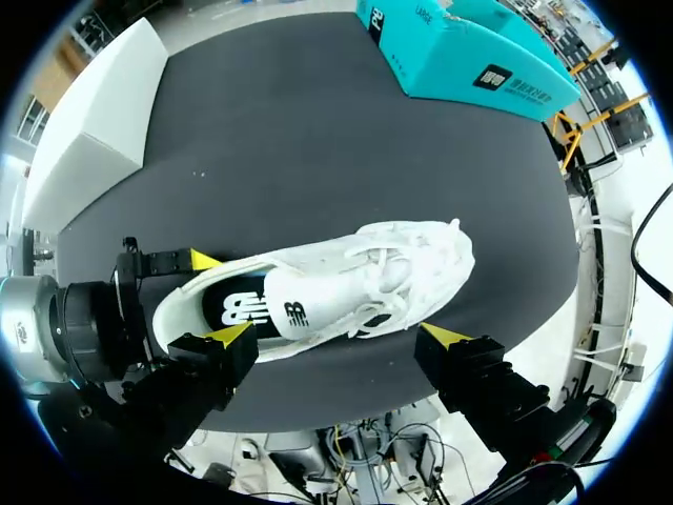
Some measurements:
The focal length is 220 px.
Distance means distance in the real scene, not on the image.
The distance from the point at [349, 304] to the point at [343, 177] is 15.3 cm.
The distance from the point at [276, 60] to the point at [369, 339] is 41.5 cm.
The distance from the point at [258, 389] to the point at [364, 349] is 13.9 cm.
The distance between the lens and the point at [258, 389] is 21.8 cm.
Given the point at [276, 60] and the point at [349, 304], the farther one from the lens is the point at [276, 60].
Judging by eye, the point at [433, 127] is 25.7 cm from the camera.
